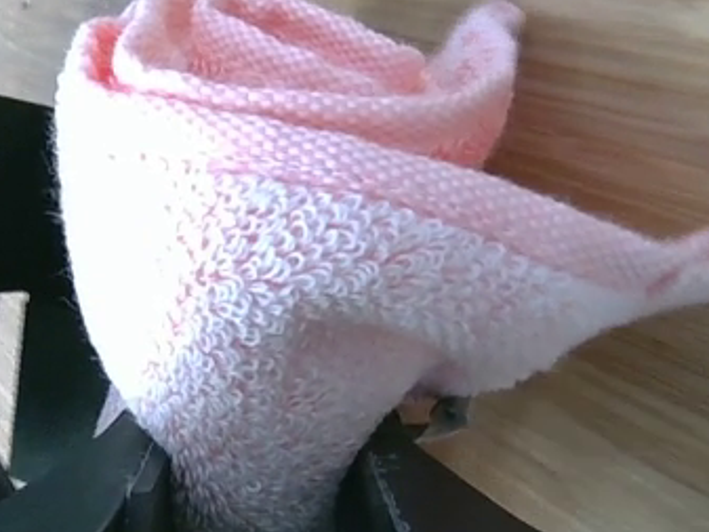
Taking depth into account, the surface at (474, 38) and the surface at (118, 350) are eight centimetres apart.
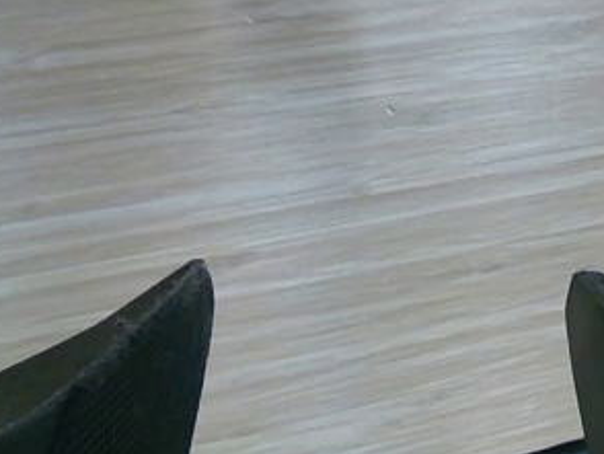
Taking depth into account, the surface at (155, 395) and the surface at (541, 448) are twenty-five centimetres apart.
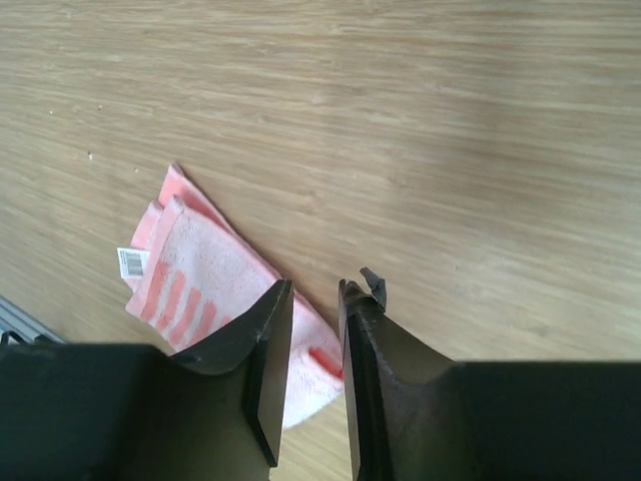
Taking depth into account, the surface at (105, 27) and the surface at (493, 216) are thirty centimetres apart.
